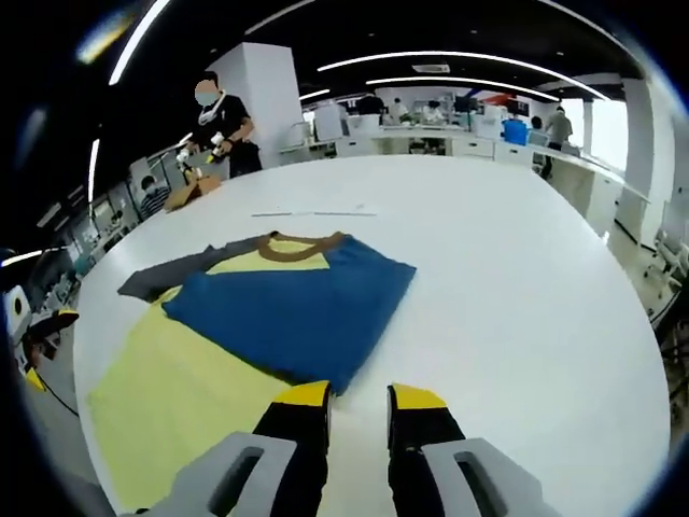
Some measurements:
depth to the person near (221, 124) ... 1026 millimetres
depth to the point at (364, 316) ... 187 millimetres
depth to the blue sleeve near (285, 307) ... 210 millimetres
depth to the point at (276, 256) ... 292 millimetres
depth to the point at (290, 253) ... 292 millimetres
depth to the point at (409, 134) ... 1994 millimetres
